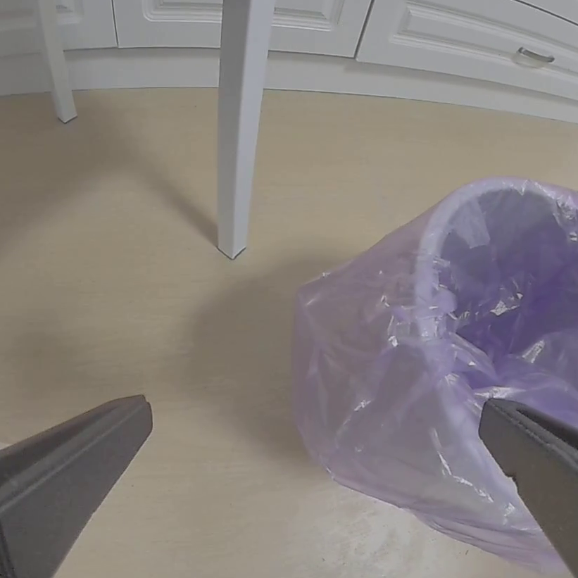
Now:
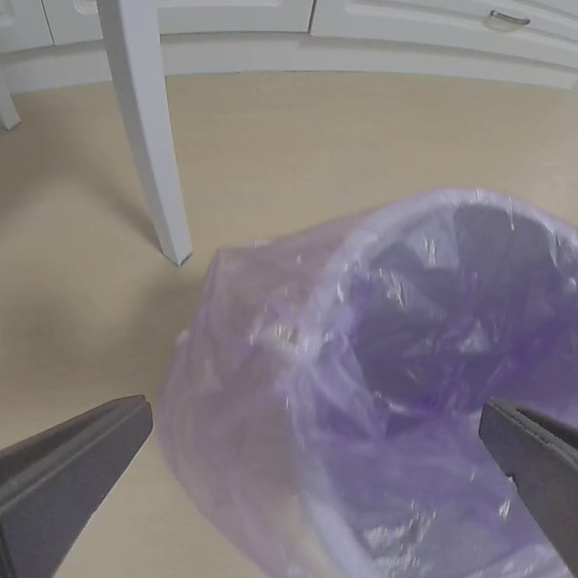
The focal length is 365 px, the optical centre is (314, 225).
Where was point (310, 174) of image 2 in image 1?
[352, 188]
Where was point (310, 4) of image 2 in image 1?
[359, 32]
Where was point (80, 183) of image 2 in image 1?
[136, 178]
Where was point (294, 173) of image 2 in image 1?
[338, 185]
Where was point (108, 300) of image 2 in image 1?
[162, 288]
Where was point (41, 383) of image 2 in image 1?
[90, 362]
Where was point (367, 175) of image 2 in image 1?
[403, 192]
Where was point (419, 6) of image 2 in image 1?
[455, 41]
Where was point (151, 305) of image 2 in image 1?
[204, 295]
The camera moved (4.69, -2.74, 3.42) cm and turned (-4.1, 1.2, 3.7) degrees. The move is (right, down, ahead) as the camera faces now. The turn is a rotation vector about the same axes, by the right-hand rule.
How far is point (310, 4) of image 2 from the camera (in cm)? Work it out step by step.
Same point in image 1: (359, 32)
Lens distortion: too large to triangulate
Estimated depth ≈ 51.7 cm
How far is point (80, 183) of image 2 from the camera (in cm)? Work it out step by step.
Same point in image 1: (136, 178)
Lens distortion: too large to triangulate
Estimated depth ≈ 43.1 cm
